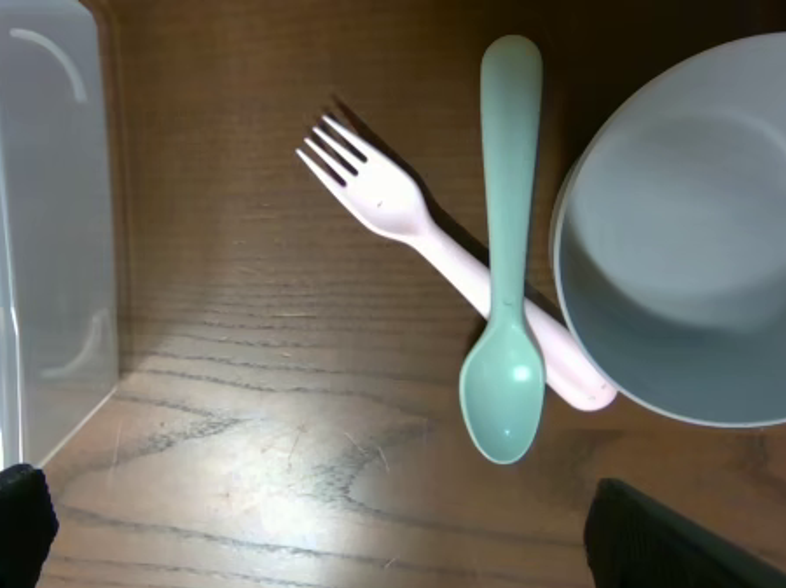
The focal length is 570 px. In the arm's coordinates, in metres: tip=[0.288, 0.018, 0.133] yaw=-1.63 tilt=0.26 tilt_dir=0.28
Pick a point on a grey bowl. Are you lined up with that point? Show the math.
Grey bowl: pixel (711, 245)
Where the gripper would land: (342, 330)
Error right in the picture ≈ 0.142 m
Error up in the picture ≈ 0.038 m
Picture right, in the arm's axes = (cos(yaw), sin(yaw)) = (cos(-1.63), sin(-1.63)) = (-0.059, -0.998)
Picture up, in the arm's axes = (-sin(yaw), cos(yaw)) = (0.998, -0.059)
Move = error right · picture right + error up · picture up = 0.142 · (-0.059, -0.998) + 0.038 · (0.998, -0.059) = (0.030, -0.144) m
Goal = tip + move = (0.288, 0.018) + (0.030, -0.144) = (0.318, -0.126) m
Length of the move = √(0.030² + (-0.144)²) = 0.147 m
Lined up (within 0.02 m)? 0.147 ≥ 0.02, so no
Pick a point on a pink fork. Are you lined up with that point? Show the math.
Pink fork: pixel (367, 185)
Where the gripper would land: (342, 330)
Error right in the picture ≈ 0.009 m
Error up in the picture ≈ 0.060 m
Picture right, in the arm's axes = (cos(yaw), sin(yaw)) = (cos(-1.63), sin(-1.63)) = (-0.059, -0.998)
Picture up, in the arm's axes = (-sin(yaw), cos(yaw)) = (0.998, -0.059)
Move = error right · picture right + error up · picture up = 0.009 · (-0.059, -0.998) + 0.060 · (0.998, -0.059) = (0.059, -0.013) m
Goal = tip + move = (0.288, 0.018) + (0.059, -0.013) = (0.347, 0.005) m
Length of the move = √(0.059² + (-0.013)²) = 0.060 m
Lined up (within 0.02 m)? 0.060 ≥ 0.02, so no
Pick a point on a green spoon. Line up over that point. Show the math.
Green spoon: pixel (507, 264)
Where the gripper would land: (342, 330)
Error right in the picture ≈ 0.064 m
Error up in the picture ≈ 0.030 m
Picture right, in the arm's axes = (cos(yaw), sin(yaw)) = (cos(-1.63), sin(-1.63)) = (-0.059, -0.998)
Picture up, in the arm's axes = (-sin(yaw), cos(yaw)) = (0.998, -0.059)
Move = error right · picture right + error up · picture up = 0.064 · (-0.059, -0.998) + 0.030 · (0.998, -0.059) = (0.026, -0.066) m
Goal = tip + move = (0.288, 0.018) + (0.026, -0.066) = (0.314, -0.048) m
Length of the move = √(0.026² + (-0.066)²) = 0.071 m
Already lined up (within 0.02 m)? 0.071 ≥ 0.02, so no
